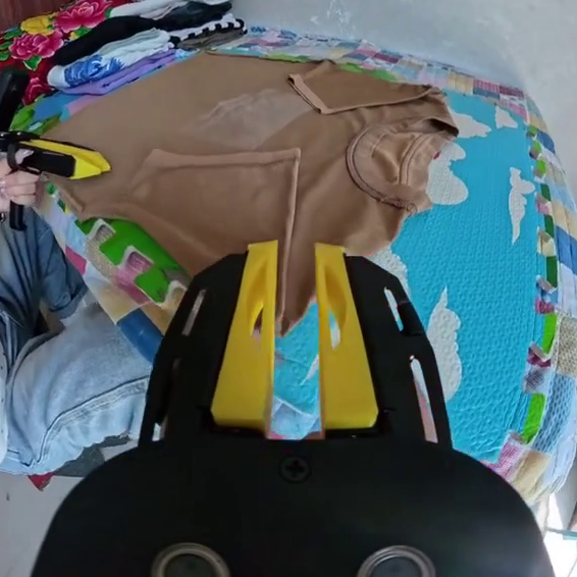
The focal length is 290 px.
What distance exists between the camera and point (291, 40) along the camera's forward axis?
37.01 inches

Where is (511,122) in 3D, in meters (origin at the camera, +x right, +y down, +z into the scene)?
(0.561, -0.391, 0.502)

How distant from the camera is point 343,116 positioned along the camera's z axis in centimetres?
48.9

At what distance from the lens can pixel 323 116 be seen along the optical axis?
495 mm

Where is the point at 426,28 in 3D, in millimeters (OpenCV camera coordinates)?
(526, -955, 708)

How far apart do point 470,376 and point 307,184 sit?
0.314m

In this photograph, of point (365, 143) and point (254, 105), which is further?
point (254, 105)

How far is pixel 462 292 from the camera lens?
292mm

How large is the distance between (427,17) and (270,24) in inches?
29.09

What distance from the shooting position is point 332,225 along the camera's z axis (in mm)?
338

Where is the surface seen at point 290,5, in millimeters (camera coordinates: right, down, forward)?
(-1, -1231, 868)

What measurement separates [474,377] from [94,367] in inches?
18.17

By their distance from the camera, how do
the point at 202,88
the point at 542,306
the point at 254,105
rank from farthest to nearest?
the point at 202,88 → the point at 254,105 → the point at 542,306

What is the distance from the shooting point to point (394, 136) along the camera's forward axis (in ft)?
1.446

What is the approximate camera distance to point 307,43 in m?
0.903

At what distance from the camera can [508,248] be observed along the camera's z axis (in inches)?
12.39

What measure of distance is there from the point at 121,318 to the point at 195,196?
0.661ft

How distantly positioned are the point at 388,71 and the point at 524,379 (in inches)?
36.38

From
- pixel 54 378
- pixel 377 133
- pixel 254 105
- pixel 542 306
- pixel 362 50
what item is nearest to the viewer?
pixel 542 306

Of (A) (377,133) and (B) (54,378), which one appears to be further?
(A) (377,133)

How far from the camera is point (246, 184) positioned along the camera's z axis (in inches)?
15.29

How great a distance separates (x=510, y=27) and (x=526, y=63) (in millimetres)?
153

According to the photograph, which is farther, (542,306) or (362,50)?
(362,50)
